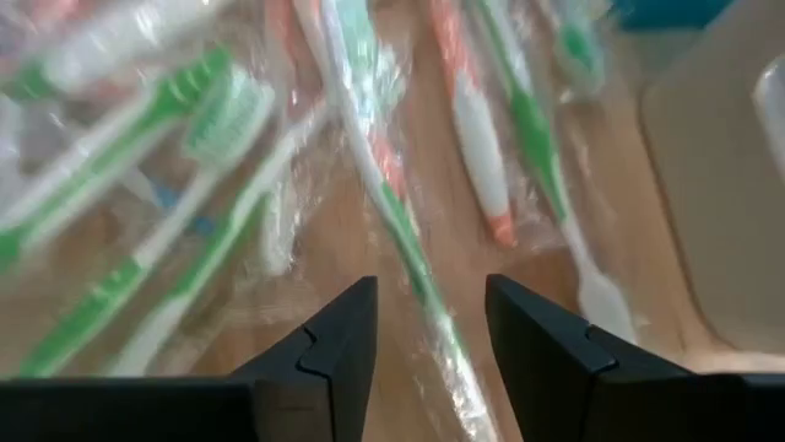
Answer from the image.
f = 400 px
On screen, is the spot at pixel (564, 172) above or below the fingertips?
In the picture, the spot at pixel (564, 172) is above the fingertips.
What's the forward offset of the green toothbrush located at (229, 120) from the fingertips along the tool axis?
Looks like 0.024 m.
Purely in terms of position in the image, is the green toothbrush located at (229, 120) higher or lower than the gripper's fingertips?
In the image, the green toothbrush located at (229, 120) appears higher than the gripper's fingertips.
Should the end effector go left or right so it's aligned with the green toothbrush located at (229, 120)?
Left, no doubt.
